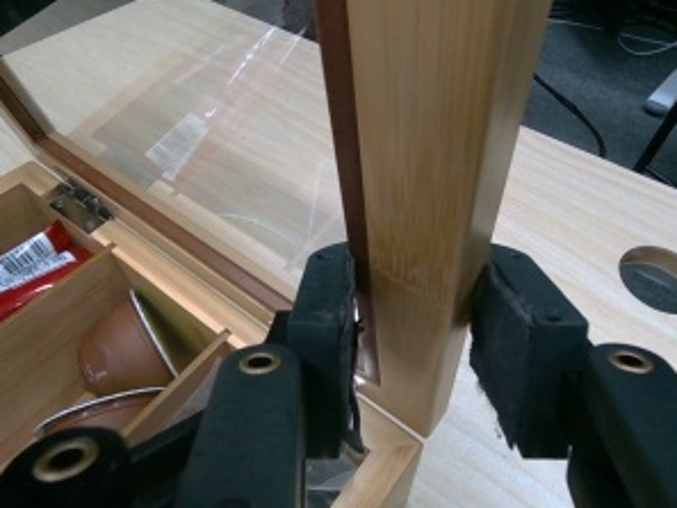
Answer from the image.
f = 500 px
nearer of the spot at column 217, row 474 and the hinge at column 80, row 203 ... spot at column 217, row 474
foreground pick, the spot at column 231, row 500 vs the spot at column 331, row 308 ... spot at column 231, row 500
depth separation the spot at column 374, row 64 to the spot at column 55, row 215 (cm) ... 17.1
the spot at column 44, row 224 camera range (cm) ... 25.2
